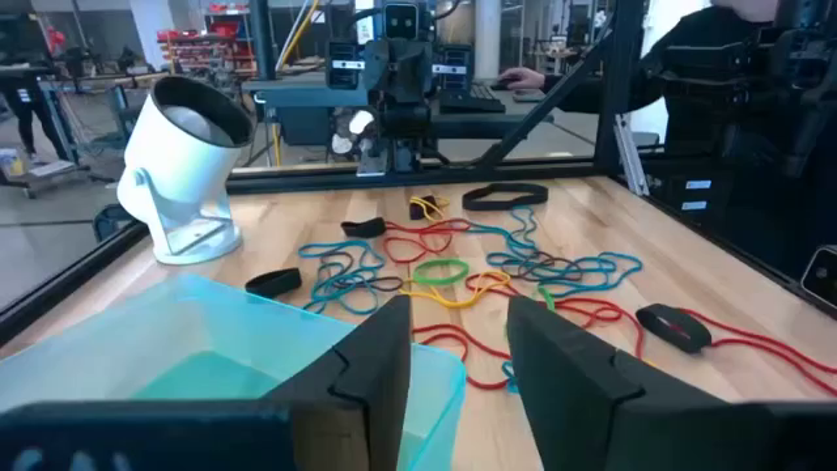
Q1. After going 40 cm forward, am I still short of the teal bin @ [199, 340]?
A1. No

Q2. Tell me whether the hand should shift up or down, as the wrist camera sees it, to point at the teal bin.
A2. down

Q3. sideways offset the teal bin vs gripper
Report lengths in cm. A rough figure will do.
A3. 21 left

